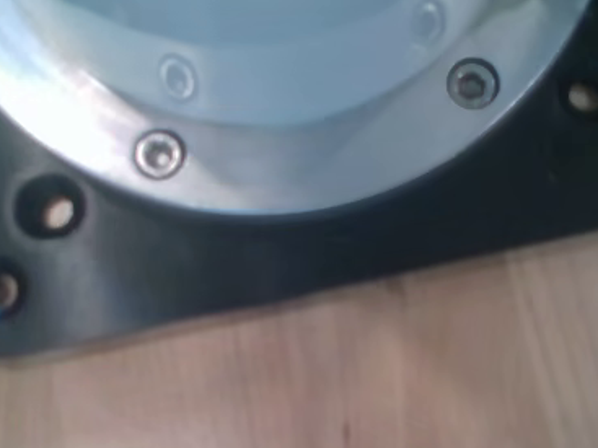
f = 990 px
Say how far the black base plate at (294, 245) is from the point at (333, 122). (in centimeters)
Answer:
2.8 centimeters
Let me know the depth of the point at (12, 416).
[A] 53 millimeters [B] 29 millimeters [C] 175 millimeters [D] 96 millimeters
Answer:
C
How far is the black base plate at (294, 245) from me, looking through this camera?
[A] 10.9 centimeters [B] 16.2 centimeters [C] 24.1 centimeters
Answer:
B
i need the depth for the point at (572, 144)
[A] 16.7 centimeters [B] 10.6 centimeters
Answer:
A
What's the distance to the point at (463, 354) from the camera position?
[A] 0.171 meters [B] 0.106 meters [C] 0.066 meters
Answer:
A
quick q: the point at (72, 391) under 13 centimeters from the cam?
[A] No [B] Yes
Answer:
A
